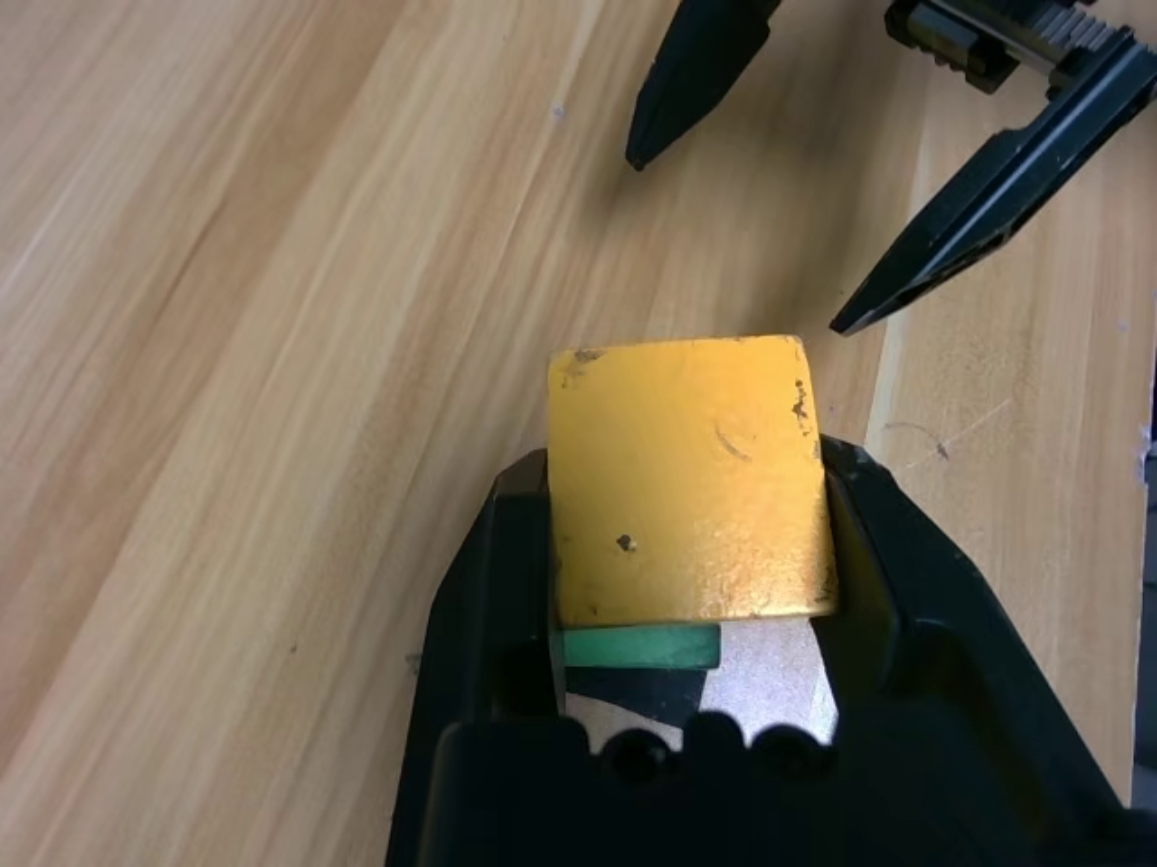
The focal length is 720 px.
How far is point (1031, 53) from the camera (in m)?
0.167
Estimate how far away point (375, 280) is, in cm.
25.7
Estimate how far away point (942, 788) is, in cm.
5.6
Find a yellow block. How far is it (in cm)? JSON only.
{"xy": [689, 504], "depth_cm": 10.4}
